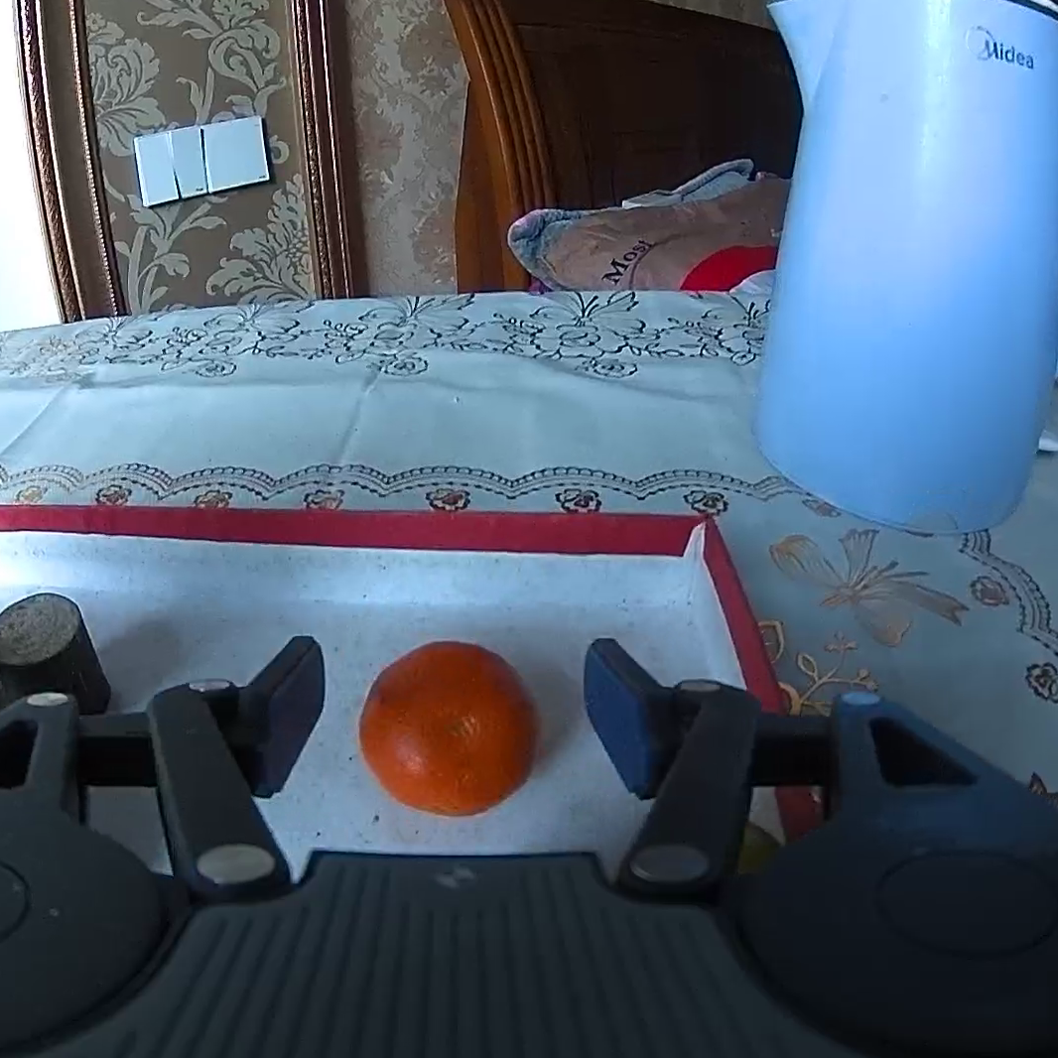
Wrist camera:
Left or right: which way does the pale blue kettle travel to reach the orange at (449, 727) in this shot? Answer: Left.
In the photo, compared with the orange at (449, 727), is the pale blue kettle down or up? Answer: Up.
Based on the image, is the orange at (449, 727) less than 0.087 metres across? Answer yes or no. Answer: Yes.
